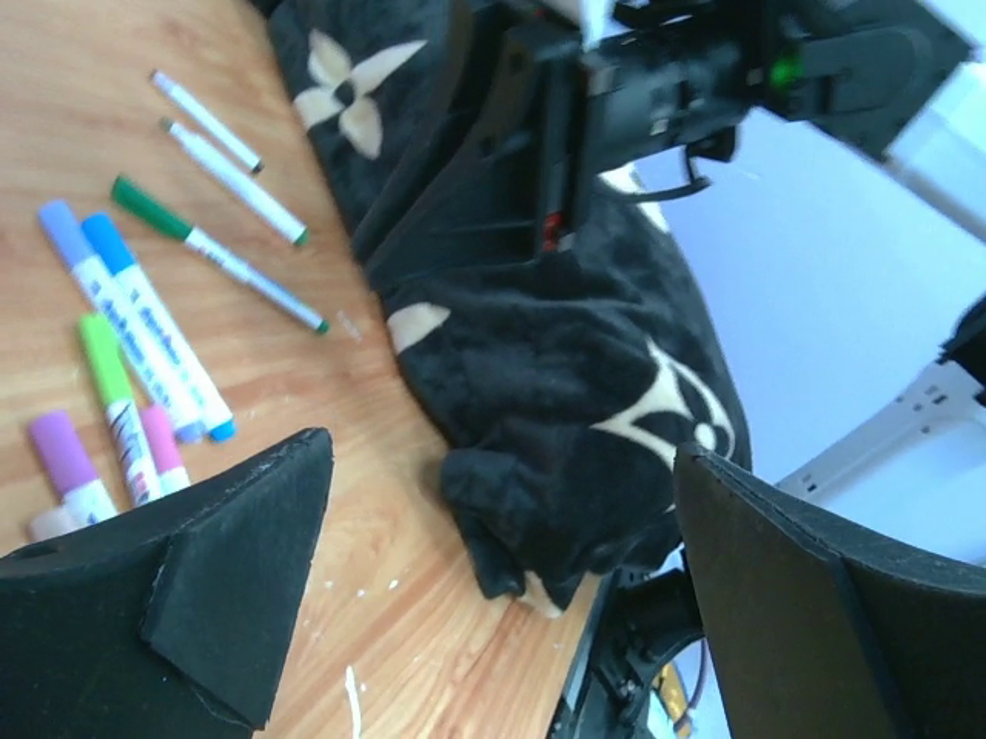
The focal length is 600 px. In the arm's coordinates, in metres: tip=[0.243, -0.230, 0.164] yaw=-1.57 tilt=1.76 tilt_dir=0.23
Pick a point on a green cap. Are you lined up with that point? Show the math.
Green cap: at (100, 345)
Where the gripper would land, going straight down: (136, 670)
Offset right in the picture ≈ -0.084 m
Offset up in the picture ≈ 0.097 m
Picture right, in the arm's axes = (cos(yaw), sin(yaw)) = (cos(-1.57), sin(-1.57)) = (0.001, -1.000)
Picture up, in the arm's axes = (-sin(yaw), cos(yaw)) = (1.000, 0.001)
Move = offset right · picture right + offset up · picture up = -0.084 · (0.001, -1.000) + 0.097 · (1.000, 0.001) = (0.097, 0.084) m
Target = tip + move = (0.243, -0.230) + (0.097, 0.084) = (0.340, -0.146) m
Length of the move = √(0.097² + 0.084²) = 0.128 m
Lined up (within 0.02 m)? 0.128 ≥ 0.02, so no
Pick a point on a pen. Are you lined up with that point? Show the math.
Pen: at (125, 193)
Where the gripper would land, going straight down: (136, 670)
Offset right in the picture ≈ -0.130 m
Offset up in the picture ≈ 0.189 m
Picture right, in the arm's axes = (cos(yaw), sin(yaw)) = (cos(-1.57), sin(-1.57)) = (0.001, -1.000)
Picture up, in the arm's axes = (-sin(yaw), cos(yaw)) = (1.000, 0.001)
Move = offset right · picture right + offset up · picture up = -0.130 · (0.001, -1.000) + 0.189 · (1.000, 0.001) = (0.189, 0.130) m
Target = tip + move = (0.243, -0.230) + (0.189, 0.130) = (0.432, -0.100) m
Length of the move = √(0.189² + 0.130²) = 0.229 m
Lined up (within 0.02 m)? 0.229 ≥ 0.02, so no
